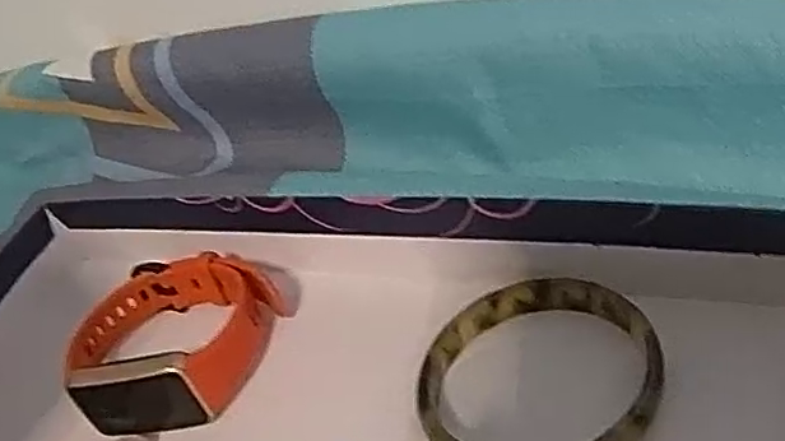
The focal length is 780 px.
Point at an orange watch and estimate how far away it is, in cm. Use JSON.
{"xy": [167, 388], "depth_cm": 20.9}
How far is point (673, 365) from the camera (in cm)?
18.6
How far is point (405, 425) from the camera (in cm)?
19.9
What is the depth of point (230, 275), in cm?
23.9
